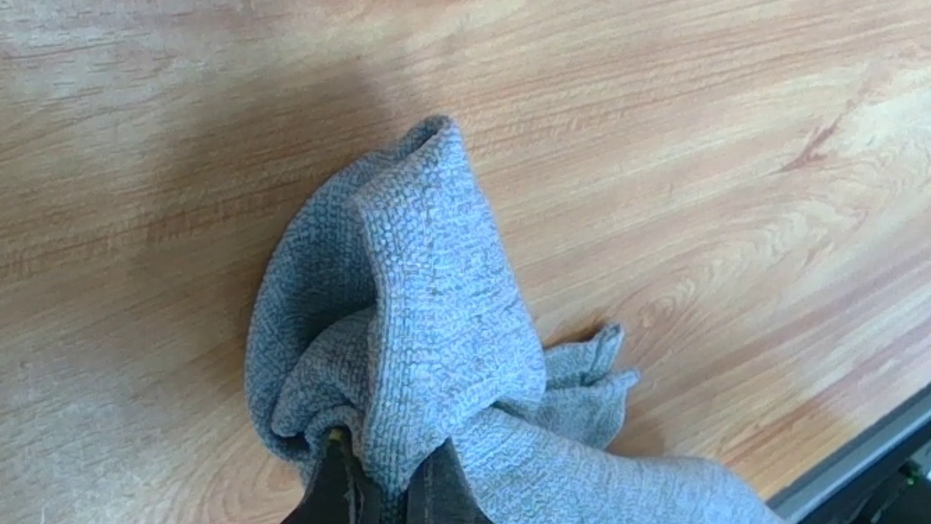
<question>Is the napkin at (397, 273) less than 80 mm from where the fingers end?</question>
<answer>yes</answer>
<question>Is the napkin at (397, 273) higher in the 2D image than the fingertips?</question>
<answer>yes</answer>
